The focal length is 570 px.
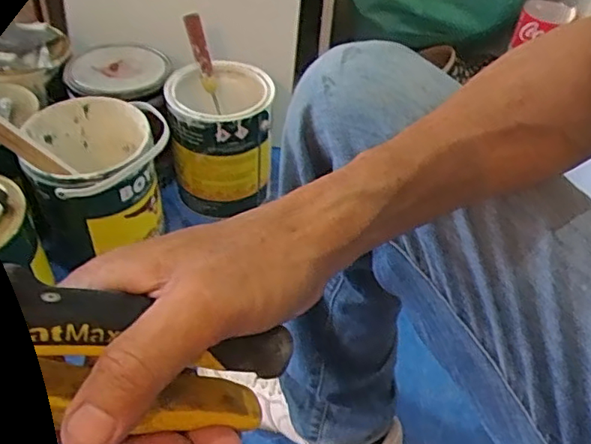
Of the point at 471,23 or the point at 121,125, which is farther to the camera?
the point at 471,23

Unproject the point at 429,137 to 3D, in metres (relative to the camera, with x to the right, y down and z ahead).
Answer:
(0.063, -0.040, 0.271)

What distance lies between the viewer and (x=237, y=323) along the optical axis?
0.626ft

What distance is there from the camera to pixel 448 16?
1110mm

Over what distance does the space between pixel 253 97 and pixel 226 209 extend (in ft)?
0.654

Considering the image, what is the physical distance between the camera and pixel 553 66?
316 millimetres

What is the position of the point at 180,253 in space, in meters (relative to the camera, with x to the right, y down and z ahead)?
(-0.041, 0.011, 0.204)

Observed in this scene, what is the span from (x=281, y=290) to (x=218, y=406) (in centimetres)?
5.8

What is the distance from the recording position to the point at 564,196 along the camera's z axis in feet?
1.193

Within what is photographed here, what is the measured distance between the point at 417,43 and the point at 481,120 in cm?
92.2

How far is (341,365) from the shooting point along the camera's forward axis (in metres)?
0.541

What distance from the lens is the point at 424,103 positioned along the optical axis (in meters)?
0.358

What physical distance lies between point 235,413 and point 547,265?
22.5 centimetres

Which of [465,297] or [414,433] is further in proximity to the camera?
[414,433]

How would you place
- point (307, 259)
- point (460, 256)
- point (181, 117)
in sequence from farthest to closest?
point (181, 117) → point (460, 256) → point (307, 259)

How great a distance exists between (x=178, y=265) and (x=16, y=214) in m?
0.589

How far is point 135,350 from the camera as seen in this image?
179mm

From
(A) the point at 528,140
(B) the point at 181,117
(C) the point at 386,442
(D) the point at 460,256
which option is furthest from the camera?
(B) the point at 181,117

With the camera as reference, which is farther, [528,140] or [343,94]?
[343,94]

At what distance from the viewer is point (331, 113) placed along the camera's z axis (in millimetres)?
367

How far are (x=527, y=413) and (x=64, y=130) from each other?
75.5cm

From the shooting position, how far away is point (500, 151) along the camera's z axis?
0.292 m

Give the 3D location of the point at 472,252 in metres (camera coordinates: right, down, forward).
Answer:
(0.110, 0.019, 0.357)
